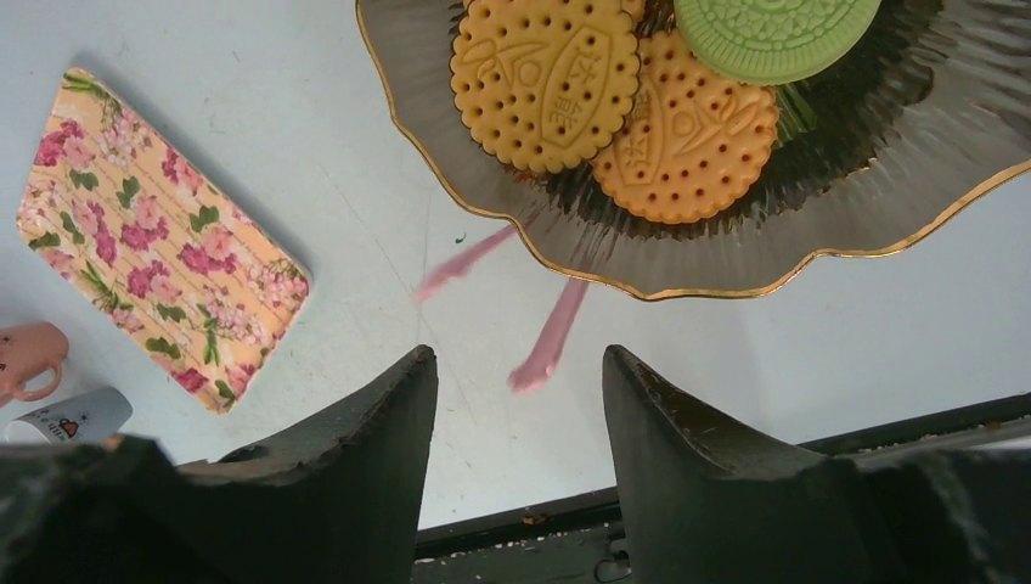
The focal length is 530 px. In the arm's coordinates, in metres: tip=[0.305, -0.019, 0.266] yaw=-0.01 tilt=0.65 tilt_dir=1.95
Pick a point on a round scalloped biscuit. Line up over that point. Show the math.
Round scalloped biscuit: at (546, 63)
Where the gripper would land: (617, 220)
Gap right in the image: about 0.007 m (measured parallel to the ground, though from here the point appears left of the landing spot)
Gap up in the image: about 0.078 m
Image right, in the arm's axes = (cos(yaw), sin(yaw)) = (cos(-0.01), sin(-0.01)) = (1.000, -0.010)
Image up, in the arm's axes = (-sin(yaw), cos(yaw)) = (0.010, 1.000)
Move = gap right * image right + gap up * image up = 0.007 * (1.000, -0.010) + 0.078 * (0.010, 1.000) = (0.008, 0.078) m
Target = tip + move = (0.305, -0.019) + (0.008, 0.078) = (0.313, 0.059) m
Distance to move = sqrt(0.008^2 + 0.078^2) = 0.078 m
Lined up to begin with (within 0.02 m)? 0.078 >= 0.02, so no
